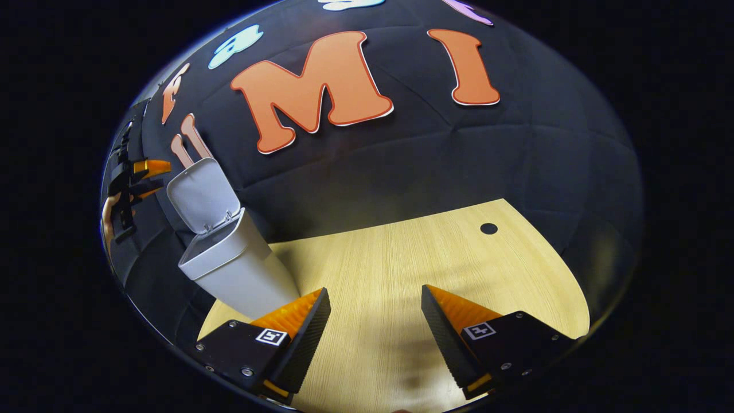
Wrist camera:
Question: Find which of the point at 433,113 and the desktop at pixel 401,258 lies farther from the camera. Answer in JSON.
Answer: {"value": "desktop at pixel 401,258"}

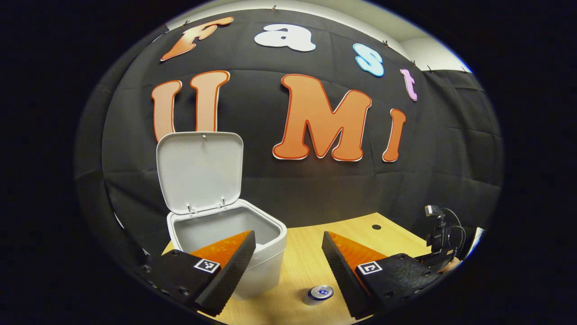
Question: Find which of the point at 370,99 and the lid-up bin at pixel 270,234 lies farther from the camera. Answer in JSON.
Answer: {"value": "point at 370,99"}

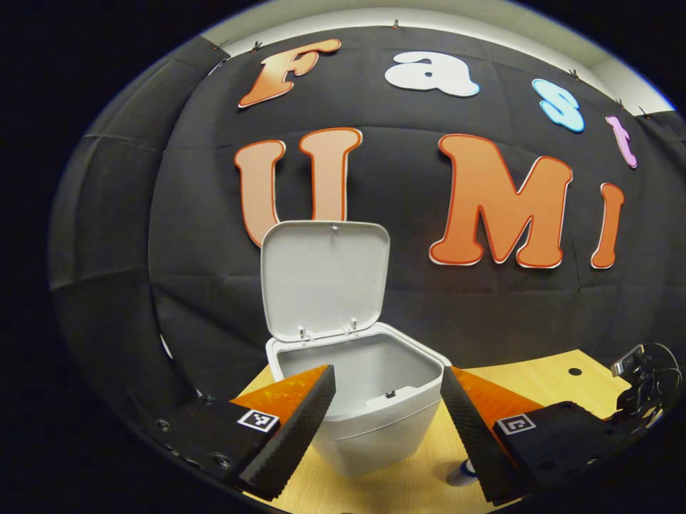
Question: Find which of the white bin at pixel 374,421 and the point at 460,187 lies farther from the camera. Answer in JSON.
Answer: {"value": "point at 460,187"}

